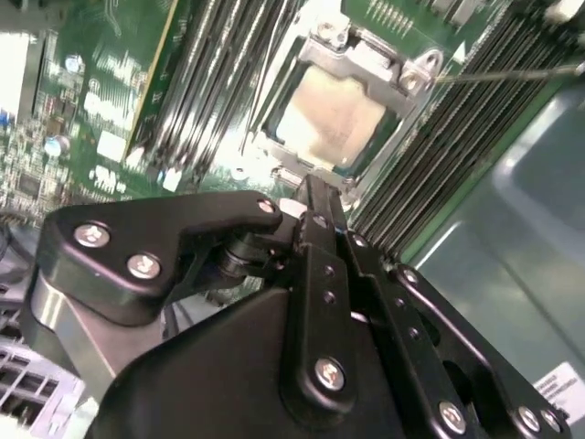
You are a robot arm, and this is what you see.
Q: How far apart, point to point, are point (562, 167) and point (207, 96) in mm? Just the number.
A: 171
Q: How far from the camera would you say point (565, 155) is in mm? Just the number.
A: 166
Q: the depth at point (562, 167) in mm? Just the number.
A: 164
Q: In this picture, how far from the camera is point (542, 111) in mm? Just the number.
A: 184
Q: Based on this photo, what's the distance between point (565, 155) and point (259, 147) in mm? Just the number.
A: 146
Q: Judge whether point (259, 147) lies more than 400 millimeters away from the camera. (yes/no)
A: No.
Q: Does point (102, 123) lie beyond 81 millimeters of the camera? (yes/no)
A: Yes.
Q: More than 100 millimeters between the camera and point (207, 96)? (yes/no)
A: Yes.
